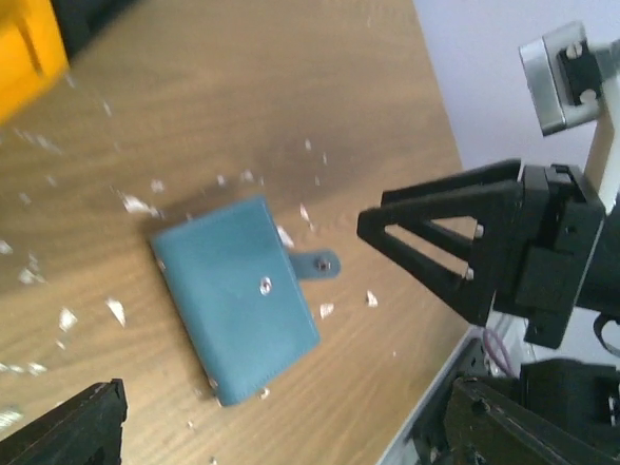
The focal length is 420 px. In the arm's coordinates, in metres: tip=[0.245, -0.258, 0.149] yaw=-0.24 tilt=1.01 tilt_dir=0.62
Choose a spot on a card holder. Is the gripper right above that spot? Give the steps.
Card holder: at (227, 266)
Where the gripper would land: (70, 387)
Error right in the image ≈ 0.070 m
Error up in the image ≈ 0.064 m
Image right, in the arm's axes = (cos(yaw), sin(yaw)) = (cos(-0.24), sin(-0.24)) = (0.971, -0.238)
Image up, in the arm's axes = (-sin(yaw), cos(yaw)) = (0.238, 0.971)
Move = error right × image right + error up × image up = 0.070 × (0.971, -0.238) + 0.064 × (0.238, 0.971) = (0.083, 0.045) m
New position = tip + move = (0.245, -0.258) + (0.083, 0.045) = (0.328, -0.213) m
Distance to move = √(0.083² + 0.045²) = 0.094 m
Lined up (within 0.02 m)? 0.094 ≥ 0.02, so no
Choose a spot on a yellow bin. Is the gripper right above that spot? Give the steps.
Yellow bin: at (6, 57)
Where the gripper would land: (70, 387)
Error right in the image ≈ -0.052 m
Error up in the image ≈ 0.124 m
Image right, in the arm's axes = (cos(yaw), sin(yaw)) = (cos(-0.24), sin(-0.24)) = (0.971, -0.238)
Image up, in the arm's axes = (-sin(yaw), cos(yaw)) = (0.238, 0.971)
Move = error right × image right + error up × image up = -0.052 × (0.971, -0.238) + 0.124 × (0.238, 0.971) = (-0.021, 0.133) m
New position = tip + move = (0.245, -0.258) + (-0.021, 0.133) = (0.224, -0.125) m
Distance to move = √((-0.021)² + 0.133²) = 0.135 m
Lined up (within 0.02 m)? 0.135 ≥ 0.02, so no
